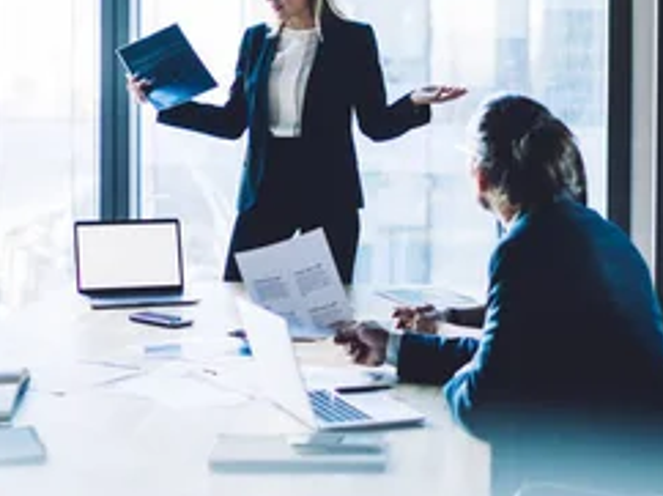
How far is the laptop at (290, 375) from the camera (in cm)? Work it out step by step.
Edge pixels: (237, 304), (420, 426)
Real size ≈ 33.5 cm
Size in the image = √((420 − 237)² + (426 − 304)²) = 220 px
Focal length ≈ 1280 px
Distance from the camera = focal length × real size ÷ size in the image = 1280 × 33.5 ÷ 220 = 194.9 cm
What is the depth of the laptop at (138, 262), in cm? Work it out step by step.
Edge pixels: (73, 262), (184, 262)
Real size ≈ 26.8 cm
Size in the image = 184 − 73 = 111 px
Distance from the camera = focal length × real size ÷ size in the image = 1280 × 26.8 ÷ 111 = 309.0 cm
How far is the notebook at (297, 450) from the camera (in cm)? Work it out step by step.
Edge pixels: (211, 452), (387, 453)
Real size ≈ 25.4 cm
Size in the image = √((387 − 211)² + (453 − 452)²) = 176 px
Distance from the camera = focal length × real size ÷ size in the image = 1280 × 25.4 ÷ 176 = 184.7 cm
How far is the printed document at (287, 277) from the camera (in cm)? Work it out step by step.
Edge pixels: (292, 236), (324, 338)
Real size ≈ 22.5 cm
Size in the image = √((324 − 292)² + (338 − 236)²) = 107 px
Distance from the camera = focal length × real size ÷ size in the image = 1280 × 22.5 ÷ 107 = 269.2 cm
